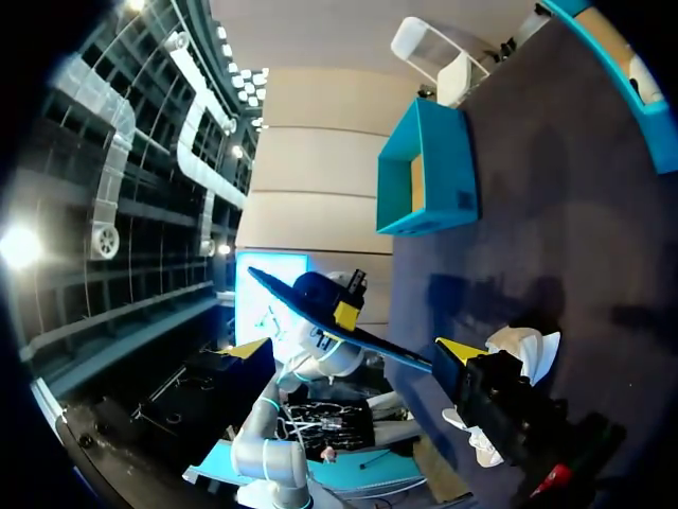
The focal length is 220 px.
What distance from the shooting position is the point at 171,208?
11.259ft

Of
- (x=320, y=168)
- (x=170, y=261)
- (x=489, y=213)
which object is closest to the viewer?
(x=489, y=213)

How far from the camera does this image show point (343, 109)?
206.7cm

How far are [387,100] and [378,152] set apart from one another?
64.8cm

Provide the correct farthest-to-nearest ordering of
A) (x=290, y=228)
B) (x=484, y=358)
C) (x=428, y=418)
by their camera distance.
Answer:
(x=290, y=228) → (x=428, y=418) → (x=484, y=358)

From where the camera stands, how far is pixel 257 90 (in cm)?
366.3

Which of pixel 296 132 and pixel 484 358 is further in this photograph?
pixel 296 132

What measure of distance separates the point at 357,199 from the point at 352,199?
57 mm

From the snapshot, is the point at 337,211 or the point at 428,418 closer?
the point at 428,418

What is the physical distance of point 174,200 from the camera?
351.7 cm

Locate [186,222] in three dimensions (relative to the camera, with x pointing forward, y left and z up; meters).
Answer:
(4.027, 3.848, 0.892)

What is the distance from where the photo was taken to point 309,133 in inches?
85.95

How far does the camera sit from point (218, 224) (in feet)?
17.143

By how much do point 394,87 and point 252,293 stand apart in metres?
2.589

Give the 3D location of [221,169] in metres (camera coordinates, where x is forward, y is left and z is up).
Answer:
(4.698, 3.429, 2.378)

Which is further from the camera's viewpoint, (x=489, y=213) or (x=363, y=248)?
(x=363, y=248)

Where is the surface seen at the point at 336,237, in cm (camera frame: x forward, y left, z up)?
(208.8, 16.8, 22.5)

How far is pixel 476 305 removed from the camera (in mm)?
433

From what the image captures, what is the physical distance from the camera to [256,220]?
199.1cm

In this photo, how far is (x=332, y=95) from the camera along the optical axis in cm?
193.7

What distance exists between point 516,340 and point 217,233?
254.49 inches

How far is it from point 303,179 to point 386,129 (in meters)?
1.131

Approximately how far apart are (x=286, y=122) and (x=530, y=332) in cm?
271.2
